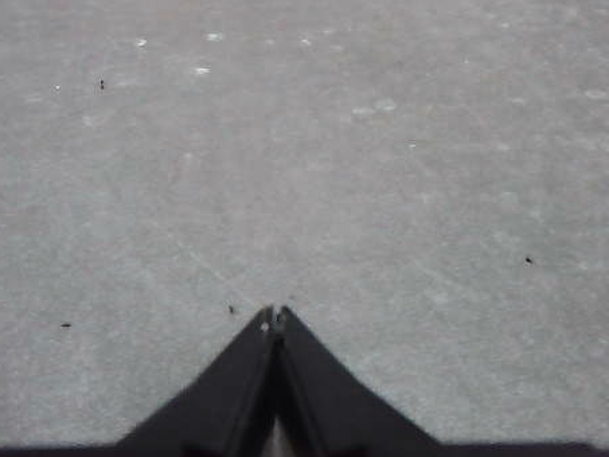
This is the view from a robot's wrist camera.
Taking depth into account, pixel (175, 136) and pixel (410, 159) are 15.1 centimetres apart.
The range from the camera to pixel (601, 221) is 33.0 centimetres.
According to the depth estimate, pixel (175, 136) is 39.4 centimetres from the camera.
